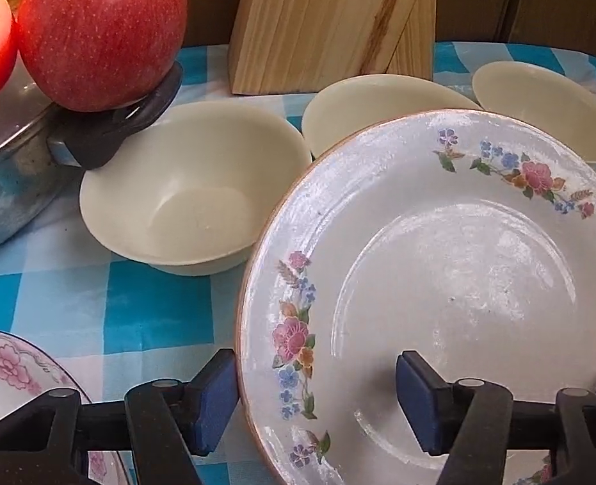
Camera distance of pixel (483,227)?
a) 16.7 centimetres
b) 24.4 centimetres
Answer: a)
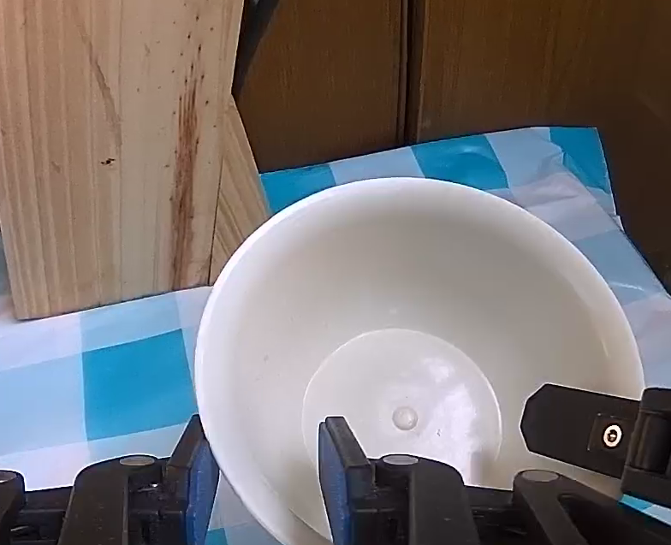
Camera distance of pixel (627,358)?
a) 15.0 centimetres
b) 7.7 centimetres
Answer: a)
